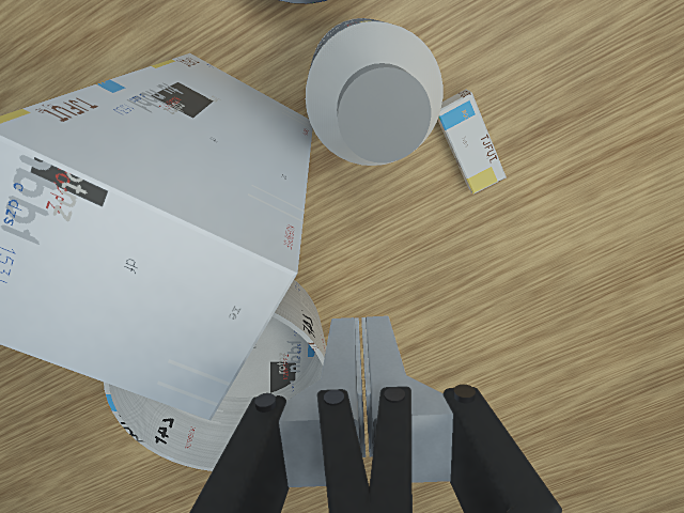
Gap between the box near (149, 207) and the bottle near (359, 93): 0.010 m
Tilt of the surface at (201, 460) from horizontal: 84°
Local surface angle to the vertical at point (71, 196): 90°
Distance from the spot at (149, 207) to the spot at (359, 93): 0.077 m
